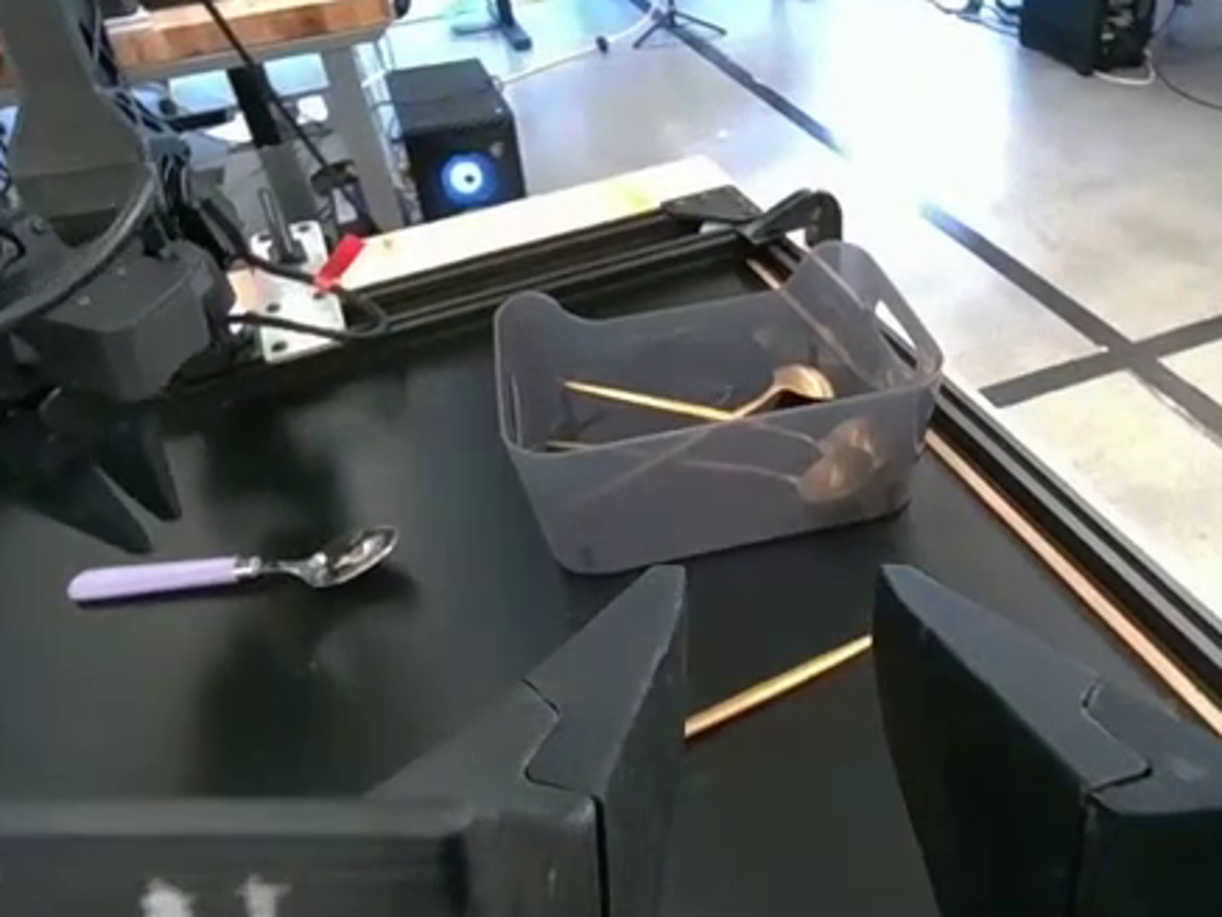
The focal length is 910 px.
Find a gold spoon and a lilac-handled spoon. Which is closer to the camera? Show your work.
Gold spoon: pixel (803, 381), depth ≈ 50.1 cm
Lilac-handled spoon: pixel (362, 549), depth ≈ 43.5 cm
Comparison: 43.5 < 50.1
Closer: lilac-handled spoon
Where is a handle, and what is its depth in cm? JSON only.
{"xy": [124, 580], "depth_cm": 43.6}
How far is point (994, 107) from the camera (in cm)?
292.0
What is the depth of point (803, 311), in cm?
50.3
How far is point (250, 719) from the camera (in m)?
0.380
